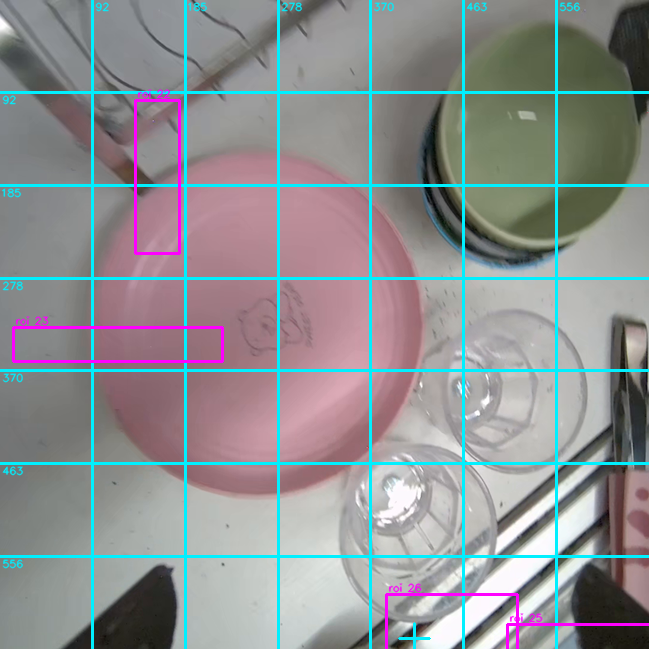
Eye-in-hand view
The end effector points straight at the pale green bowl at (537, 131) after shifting 11.2 centimeters to the right and 8.9 centimeters up.
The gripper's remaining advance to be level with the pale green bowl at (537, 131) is 23.4 centimeters.
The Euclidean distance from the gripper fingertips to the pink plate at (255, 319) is 20.6 centimeters.
